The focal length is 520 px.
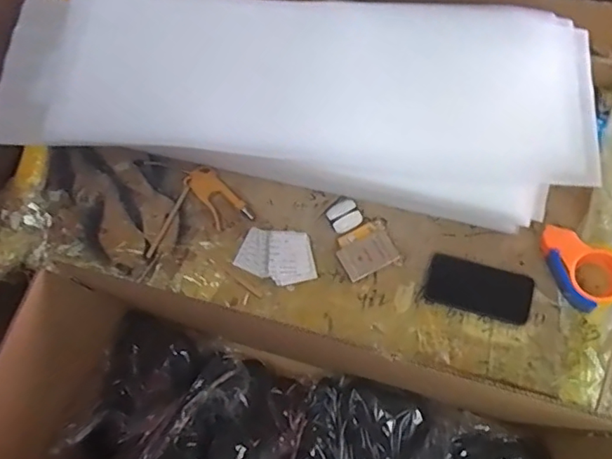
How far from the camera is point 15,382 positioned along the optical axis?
744mm

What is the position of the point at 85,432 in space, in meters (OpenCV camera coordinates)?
(-0.353, 0.327, 0.863)

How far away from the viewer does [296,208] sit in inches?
35.43

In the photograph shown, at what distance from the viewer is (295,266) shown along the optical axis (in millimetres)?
848

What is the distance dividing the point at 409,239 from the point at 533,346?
0.827 ft

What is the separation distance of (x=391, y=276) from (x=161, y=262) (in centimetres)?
37.8

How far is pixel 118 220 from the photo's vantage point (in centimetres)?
90.2

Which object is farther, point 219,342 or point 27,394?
point 219,342

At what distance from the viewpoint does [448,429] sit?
87.9 cm

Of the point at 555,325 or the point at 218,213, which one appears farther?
the point at 218,213

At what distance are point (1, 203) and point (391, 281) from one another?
0.649 metres

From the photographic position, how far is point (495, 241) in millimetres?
855

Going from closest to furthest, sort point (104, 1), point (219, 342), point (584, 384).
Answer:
point (584, 384) → point (104, 1) → point (219, 342)

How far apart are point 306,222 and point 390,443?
396mm

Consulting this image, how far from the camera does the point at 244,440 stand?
2.957ft

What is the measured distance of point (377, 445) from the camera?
88.0 centimetres

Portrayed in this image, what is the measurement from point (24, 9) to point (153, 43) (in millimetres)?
208

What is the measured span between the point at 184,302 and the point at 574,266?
579mm

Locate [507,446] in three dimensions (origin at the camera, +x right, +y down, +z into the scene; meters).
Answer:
(0.327, 0.354, 0.835)

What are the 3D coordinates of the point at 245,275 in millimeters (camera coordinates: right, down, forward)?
(-97, 75, 857)

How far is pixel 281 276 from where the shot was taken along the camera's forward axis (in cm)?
84.4

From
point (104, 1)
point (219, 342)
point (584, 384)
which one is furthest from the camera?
point (219, 342)

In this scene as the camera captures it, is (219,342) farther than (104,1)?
Yes
